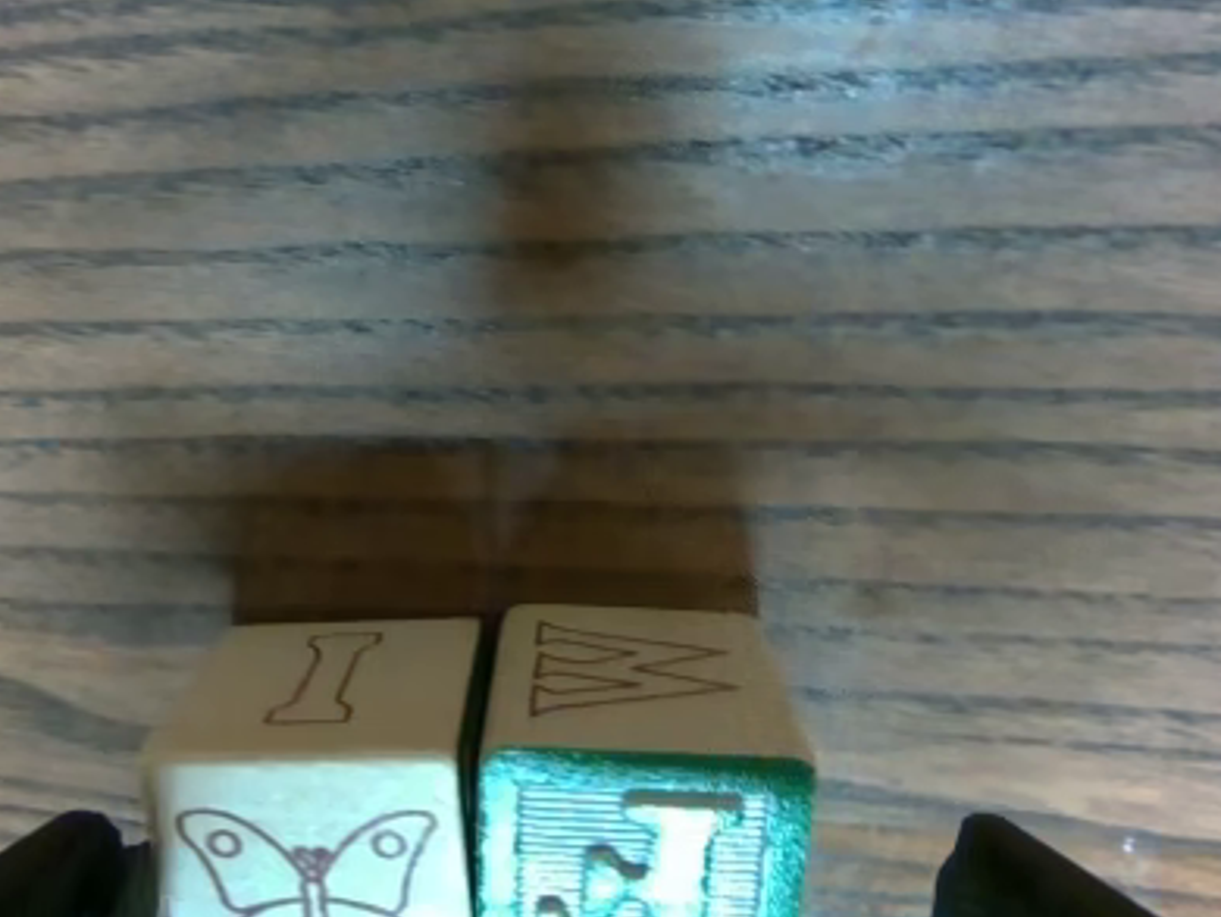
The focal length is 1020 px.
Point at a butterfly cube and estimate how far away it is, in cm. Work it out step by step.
Position in the image: (305, 746)
Endpoints: (151, 809), (461, 809)
Size in the image = 461 - 151 = 310 px
Physical size ~ 3.0 cm
Distance = focal length * physical size / size in the image = 1020 * 3.0 / 310 = 9.9 cm
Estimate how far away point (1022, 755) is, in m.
0.121
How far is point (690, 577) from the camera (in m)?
0.116
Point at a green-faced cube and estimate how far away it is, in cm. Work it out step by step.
Position in the image: (646, 777)
Endpoints: (476, 801), (810, 820)
Size in the image = sqrt((810 - 476)**2 + (820 - 801)**2) = 335 px
Physical size ~ 3.0 cm
Distance = focal length * physical size / size in the image = 1020 * 3.0 / 335 = 9.1 cm
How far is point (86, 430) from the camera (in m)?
0.115
